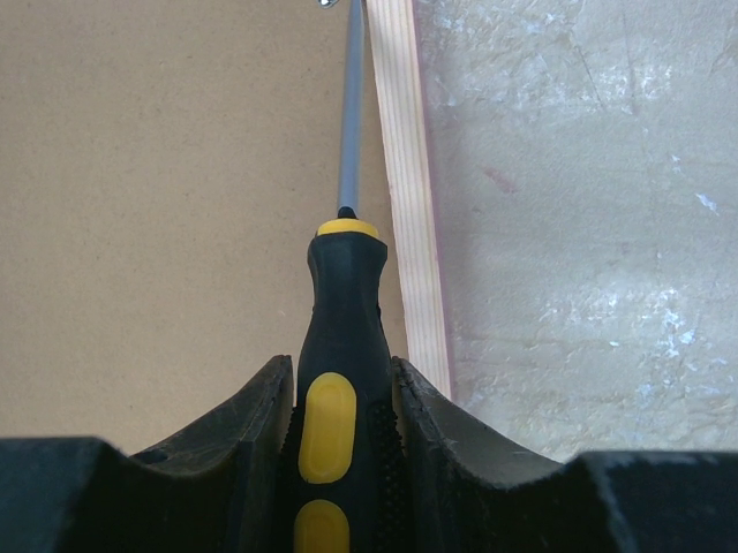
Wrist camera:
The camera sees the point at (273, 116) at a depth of 0.199m.
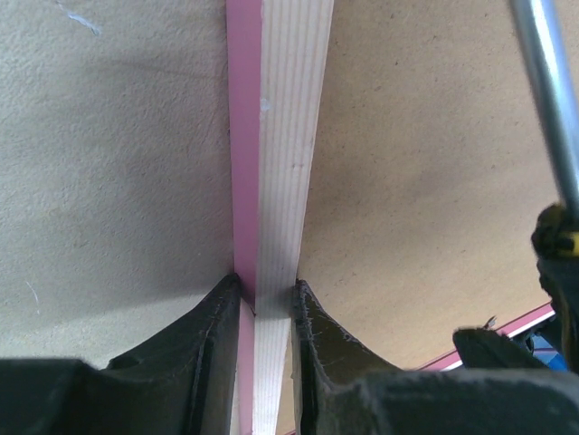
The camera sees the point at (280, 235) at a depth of 0.118m.
